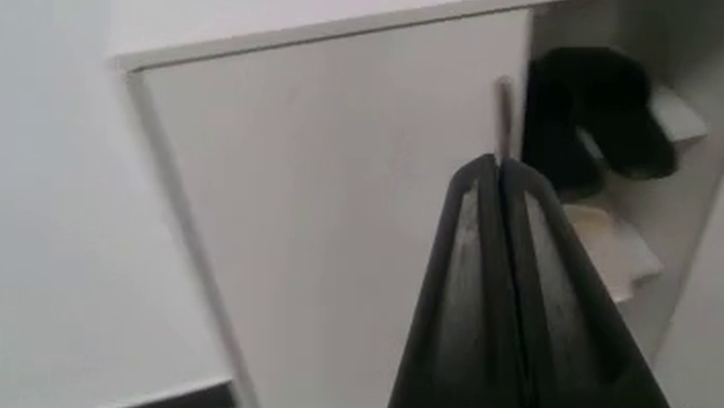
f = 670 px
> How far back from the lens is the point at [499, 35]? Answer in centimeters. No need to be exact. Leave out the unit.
42
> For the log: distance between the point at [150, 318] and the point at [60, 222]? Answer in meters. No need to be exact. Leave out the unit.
0.19
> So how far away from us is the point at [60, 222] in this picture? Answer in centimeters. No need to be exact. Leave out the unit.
77
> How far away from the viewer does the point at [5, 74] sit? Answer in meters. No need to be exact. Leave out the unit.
0.65
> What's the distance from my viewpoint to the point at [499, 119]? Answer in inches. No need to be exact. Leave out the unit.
18
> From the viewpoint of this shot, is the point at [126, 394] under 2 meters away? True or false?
true
